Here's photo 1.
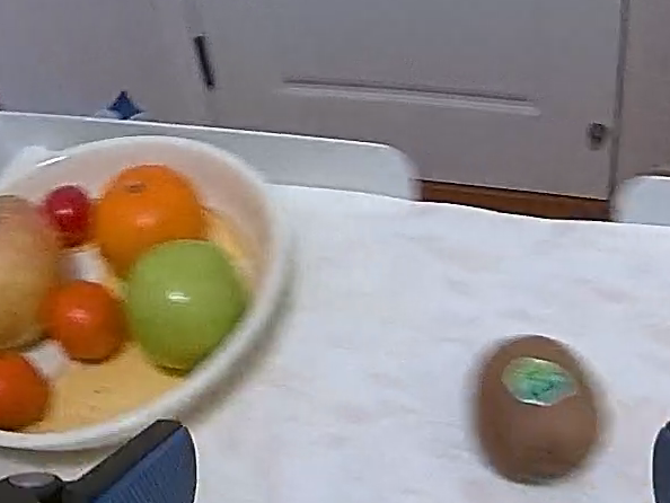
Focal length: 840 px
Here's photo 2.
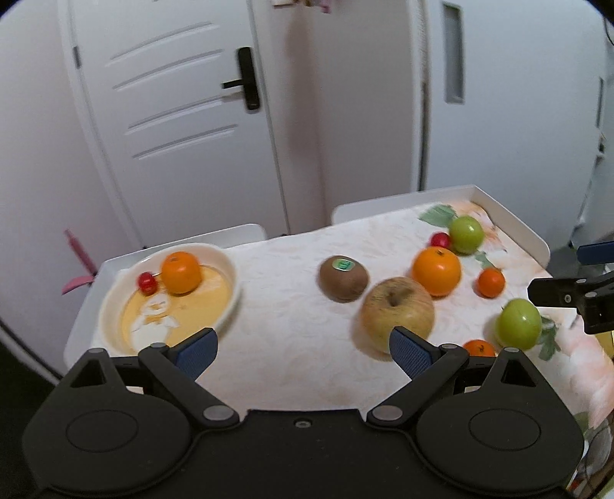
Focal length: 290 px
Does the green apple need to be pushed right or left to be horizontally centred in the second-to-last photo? right
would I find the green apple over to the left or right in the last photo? right
